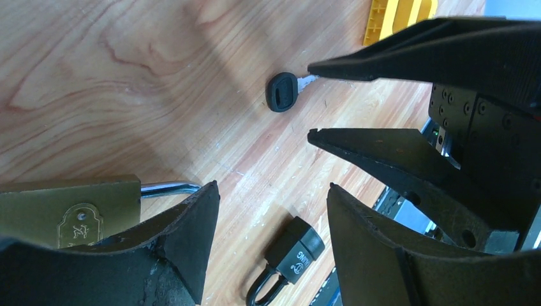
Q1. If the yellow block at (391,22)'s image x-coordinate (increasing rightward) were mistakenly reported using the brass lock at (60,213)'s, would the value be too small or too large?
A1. too small

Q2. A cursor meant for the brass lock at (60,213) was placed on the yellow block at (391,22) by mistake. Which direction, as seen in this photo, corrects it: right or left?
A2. left

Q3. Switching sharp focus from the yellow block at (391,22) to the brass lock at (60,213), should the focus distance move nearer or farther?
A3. nearer

